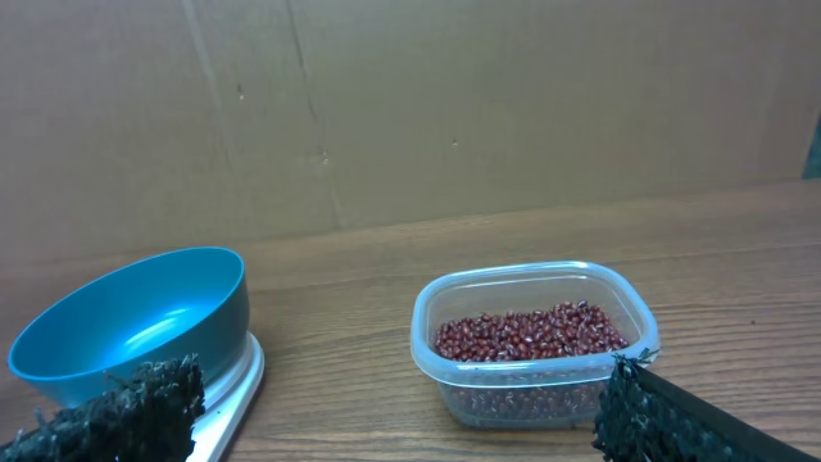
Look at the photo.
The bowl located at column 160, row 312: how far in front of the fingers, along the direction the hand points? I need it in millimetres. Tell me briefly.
I'd say 257 mm.
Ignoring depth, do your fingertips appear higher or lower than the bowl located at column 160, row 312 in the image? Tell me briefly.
The fingertips are lower in the image.
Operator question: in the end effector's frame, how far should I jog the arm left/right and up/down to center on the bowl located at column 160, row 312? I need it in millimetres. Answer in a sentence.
It's 240 mm left and 169 mm down in the gripper's frame.
